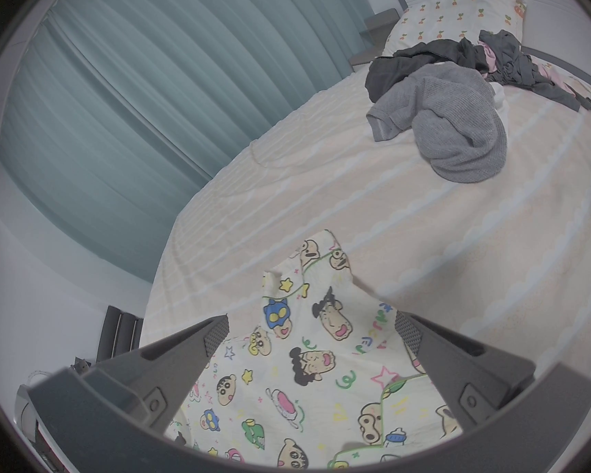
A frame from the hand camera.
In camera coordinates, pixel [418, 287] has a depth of 6 inches.
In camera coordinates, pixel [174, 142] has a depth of 39 inches.
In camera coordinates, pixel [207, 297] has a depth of 15 inches.
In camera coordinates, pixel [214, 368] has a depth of 10 inches.
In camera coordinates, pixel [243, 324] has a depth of 11 inches.
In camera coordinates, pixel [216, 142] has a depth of 42 inches.
